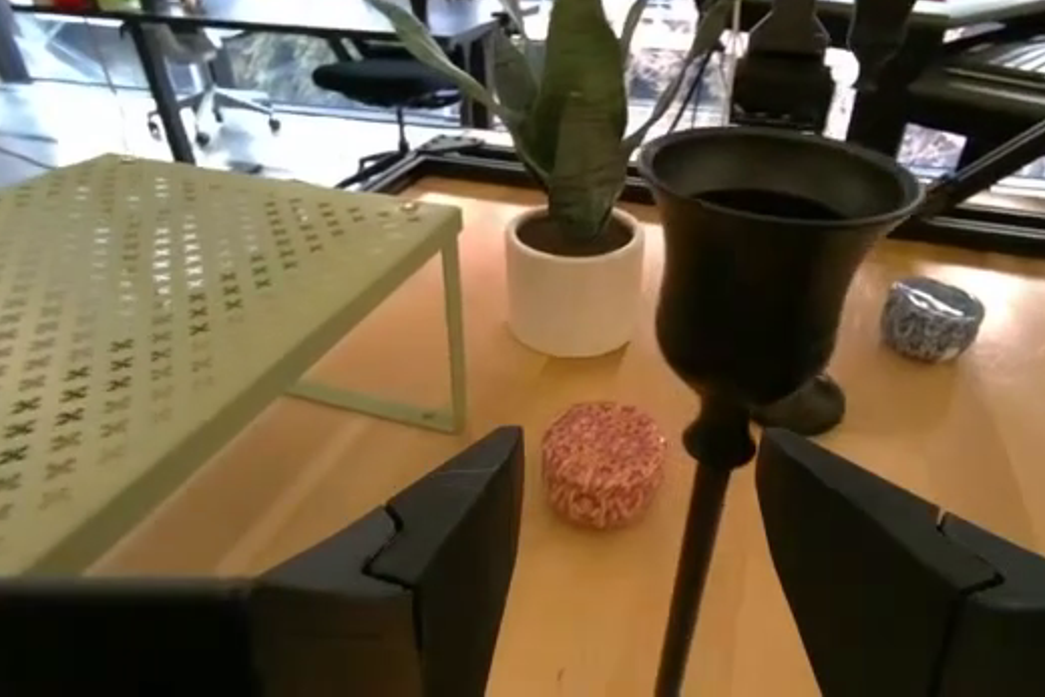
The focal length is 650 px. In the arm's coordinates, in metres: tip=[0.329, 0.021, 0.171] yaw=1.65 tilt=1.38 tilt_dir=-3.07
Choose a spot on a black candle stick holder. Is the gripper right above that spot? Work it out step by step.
Black candle stick holder: at (744, 306)
Where the gripper would land: (638, 455)
Offset right in the image ≈ 0.009 m
Offset up in the image ≈ -0.010 m (as if seen from straight overhead; perspective puts the point's pixel above the landing spot)
Image right, in the arm's axes = (cos(yaw), sin(yaw)) = (cos(1.65), sin(1.65)) = (-0.079, 0.997)
Image up, in the arm's axes = (-sin(yaw), cos(yaw)) = (-0.997, -0.079)
Move = offset right × image right + offset up × image up = 0.009 × (-0.079, 0.997) + (-0.010) × (-0.997, -0.079) = (0.009, 0.010) m
Target = tip + move = (0.329, 0.021) + (0.009, 0.010) = (0.338, 0.031) m
Distance to move = √(0.009² + 0.010²) = 0.013 m
Lined up (within 0.02 m)? 0.013 < 0.02, so yes
